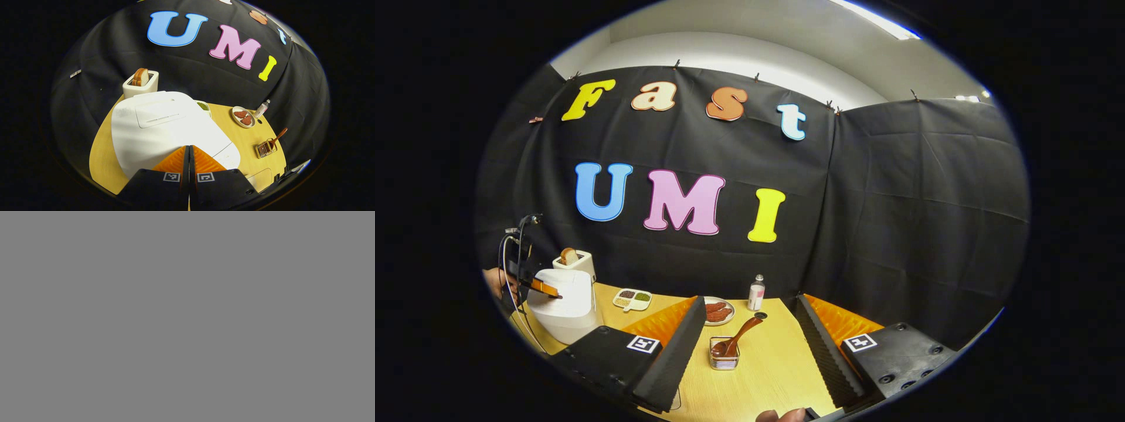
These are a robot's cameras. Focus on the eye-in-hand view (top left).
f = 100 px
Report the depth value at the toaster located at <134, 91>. 0.312 metres
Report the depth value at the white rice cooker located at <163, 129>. 0.175 metres
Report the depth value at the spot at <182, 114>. 0.217 metres
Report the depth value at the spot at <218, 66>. 0.510 metres
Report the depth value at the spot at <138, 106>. 0.211 metres
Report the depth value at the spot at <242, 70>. 0.519 metres
